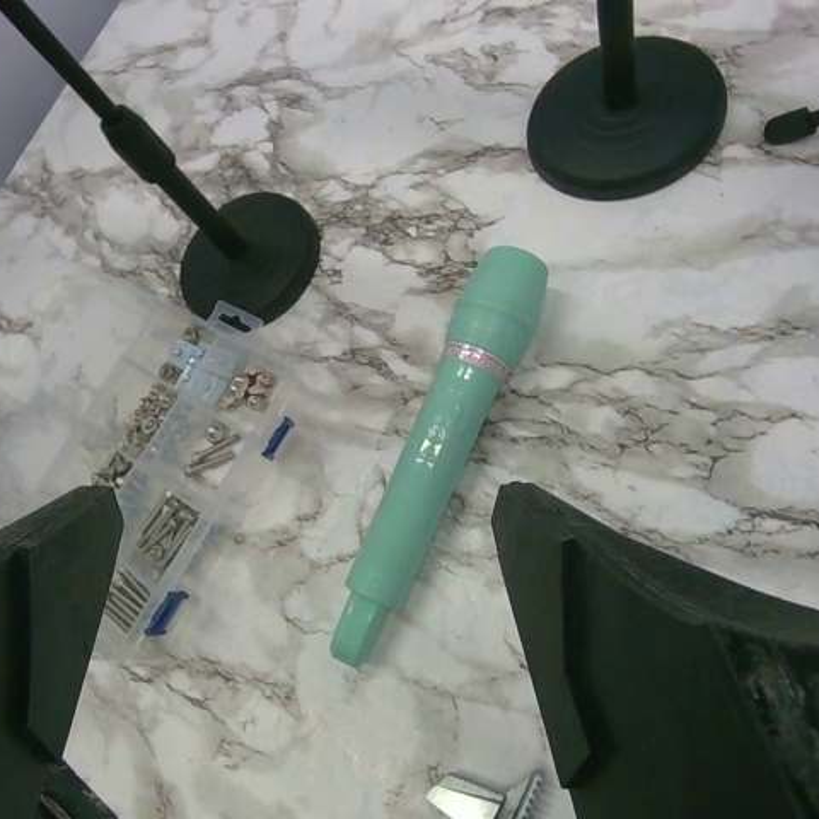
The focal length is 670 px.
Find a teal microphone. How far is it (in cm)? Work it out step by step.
Location: (495, 311)
Edges: (334, 653), (526, 252)
Size in pixels = sqrt((526 - 334)^2 + (653 - 252)^2) = 445 px
Real size: about 23.3 cm
Distance = focal length * real size / size in pixels = 670 * 23.3 / 445 = 35.1 cm
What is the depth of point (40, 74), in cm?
70.3
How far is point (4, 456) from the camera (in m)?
0.528
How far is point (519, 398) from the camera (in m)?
0.370
